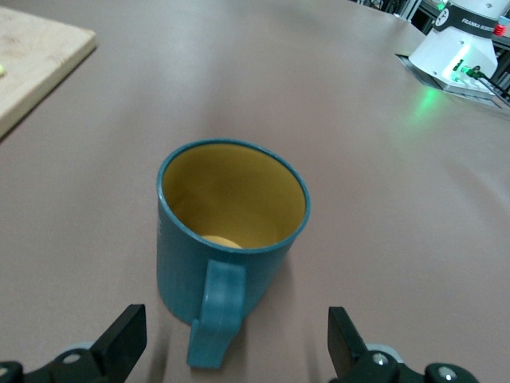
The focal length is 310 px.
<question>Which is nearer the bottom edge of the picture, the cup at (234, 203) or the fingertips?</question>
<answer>The fingertips.</answer>
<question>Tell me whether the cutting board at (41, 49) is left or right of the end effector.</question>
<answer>Left.</answer>
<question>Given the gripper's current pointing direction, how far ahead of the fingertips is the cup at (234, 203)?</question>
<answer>~5.8 cm.</answer>
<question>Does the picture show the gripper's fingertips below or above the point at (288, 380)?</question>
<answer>Above.</answer>
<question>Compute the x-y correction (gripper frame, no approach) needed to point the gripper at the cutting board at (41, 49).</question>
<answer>Left: 23.5 cm and up: 21.0 cm.</answer>
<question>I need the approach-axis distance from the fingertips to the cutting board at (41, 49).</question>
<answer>~20.2 cm.</answer>
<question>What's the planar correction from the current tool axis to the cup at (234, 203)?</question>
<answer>Left: 0.6 cm and up: 5.2 cm.</answer>
